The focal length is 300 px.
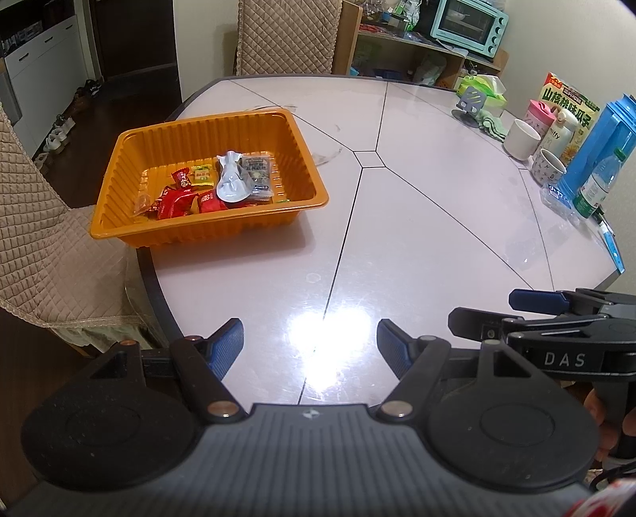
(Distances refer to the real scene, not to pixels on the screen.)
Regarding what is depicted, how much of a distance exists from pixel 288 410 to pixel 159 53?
317.5 cm

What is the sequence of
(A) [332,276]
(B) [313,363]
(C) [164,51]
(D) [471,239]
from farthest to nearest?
(C) [164,51], (D) [471,239], (A) [332,276], (B) [313,363]

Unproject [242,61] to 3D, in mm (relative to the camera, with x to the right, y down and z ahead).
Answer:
(-291, -813, 1054)

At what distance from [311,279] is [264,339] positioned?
90 mm

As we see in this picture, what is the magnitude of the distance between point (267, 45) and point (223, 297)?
116.8cm

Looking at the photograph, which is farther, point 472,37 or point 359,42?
point 359,42

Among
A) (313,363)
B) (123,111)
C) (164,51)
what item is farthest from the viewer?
(164,51)

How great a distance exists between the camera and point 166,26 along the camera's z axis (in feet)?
6.22

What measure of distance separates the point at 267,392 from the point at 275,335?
6.1cm

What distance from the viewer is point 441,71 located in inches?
47.40

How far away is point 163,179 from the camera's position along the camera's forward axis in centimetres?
40.1

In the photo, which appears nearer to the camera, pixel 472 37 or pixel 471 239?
pixel 471 239

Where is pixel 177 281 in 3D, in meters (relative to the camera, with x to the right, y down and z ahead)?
(-0.155, 0.035, 0.320)

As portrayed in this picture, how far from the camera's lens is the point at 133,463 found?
3.8 centimetres

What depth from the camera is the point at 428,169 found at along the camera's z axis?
49.7 centimetres

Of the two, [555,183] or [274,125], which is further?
[555,183]

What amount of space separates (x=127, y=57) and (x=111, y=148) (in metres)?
1.43

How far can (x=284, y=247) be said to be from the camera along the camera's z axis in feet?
1.19

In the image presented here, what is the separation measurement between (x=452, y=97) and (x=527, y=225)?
52.2cm

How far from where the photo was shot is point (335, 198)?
422mm

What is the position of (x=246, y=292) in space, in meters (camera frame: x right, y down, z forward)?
(-0.072, 0.046, 0.324)

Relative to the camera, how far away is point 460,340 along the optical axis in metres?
0.32

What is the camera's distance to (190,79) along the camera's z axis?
4.192 ft
